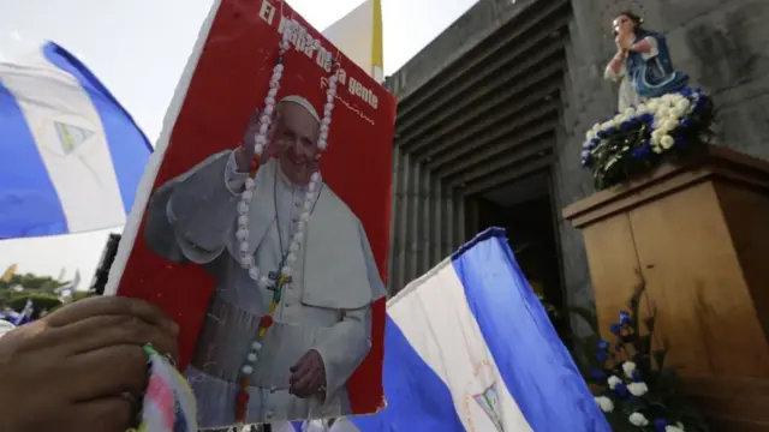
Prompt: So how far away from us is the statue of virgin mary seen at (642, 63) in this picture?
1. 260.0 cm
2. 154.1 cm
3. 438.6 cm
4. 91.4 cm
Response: 1

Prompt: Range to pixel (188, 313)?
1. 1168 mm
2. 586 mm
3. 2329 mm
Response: 1

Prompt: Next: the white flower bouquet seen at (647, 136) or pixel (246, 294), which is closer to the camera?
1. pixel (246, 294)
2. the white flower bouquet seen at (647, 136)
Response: 1

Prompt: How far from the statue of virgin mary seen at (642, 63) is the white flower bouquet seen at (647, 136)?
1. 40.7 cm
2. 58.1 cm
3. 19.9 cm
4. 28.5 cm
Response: 2

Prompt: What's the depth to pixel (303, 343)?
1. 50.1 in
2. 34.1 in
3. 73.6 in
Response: 1

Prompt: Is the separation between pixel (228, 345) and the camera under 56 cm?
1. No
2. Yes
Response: 1

